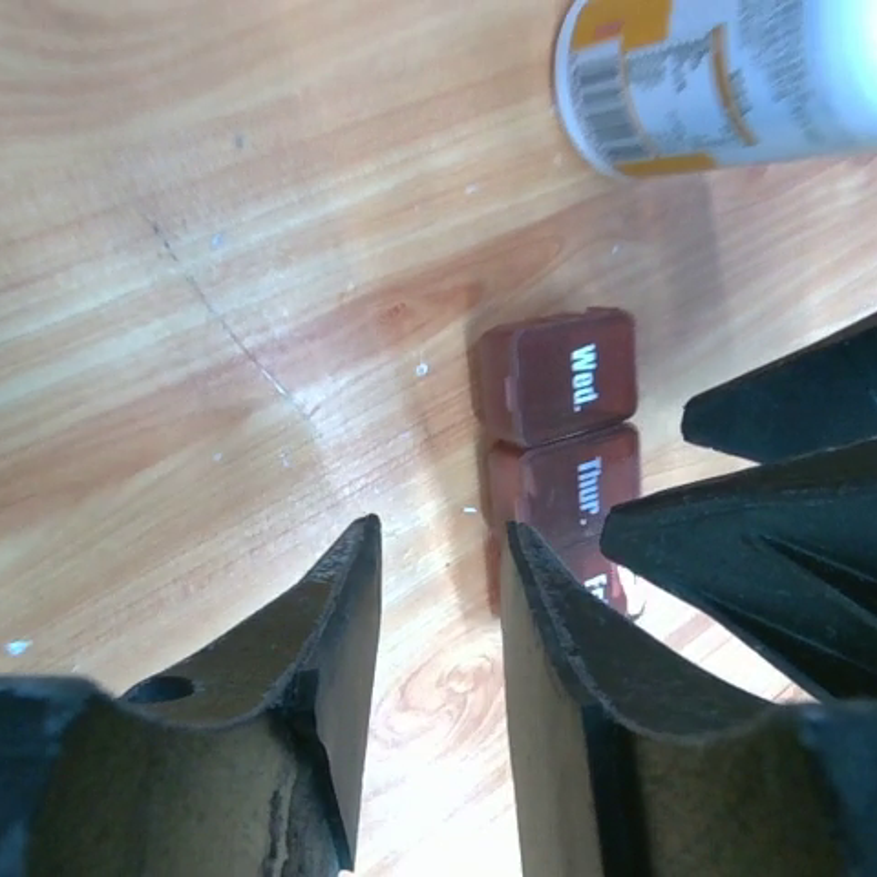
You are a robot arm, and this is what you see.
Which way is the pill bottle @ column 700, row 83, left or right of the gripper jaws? right
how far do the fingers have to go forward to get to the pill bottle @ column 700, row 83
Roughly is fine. 3 inches
